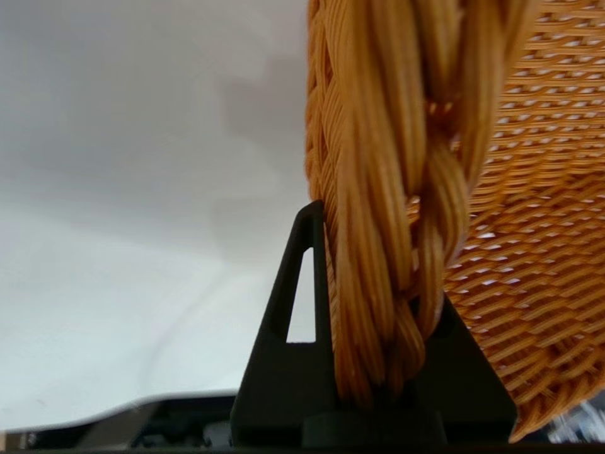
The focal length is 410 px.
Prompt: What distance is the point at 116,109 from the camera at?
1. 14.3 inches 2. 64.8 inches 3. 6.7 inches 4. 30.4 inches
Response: 3

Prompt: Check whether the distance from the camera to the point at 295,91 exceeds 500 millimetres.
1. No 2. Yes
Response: 1

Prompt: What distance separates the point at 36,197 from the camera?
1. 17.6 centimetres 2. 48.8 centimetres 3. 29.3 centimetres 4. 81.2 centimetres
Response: 1

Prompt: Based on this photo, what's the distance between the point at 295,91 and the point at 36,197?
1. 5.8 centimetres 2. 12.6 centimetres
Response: 2

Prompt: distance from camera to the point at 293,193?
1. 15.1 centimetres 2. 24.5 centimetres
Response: 2

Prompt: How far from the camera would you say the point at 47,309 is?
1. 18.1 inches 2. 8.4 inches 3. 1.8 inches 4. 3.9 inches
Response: 2

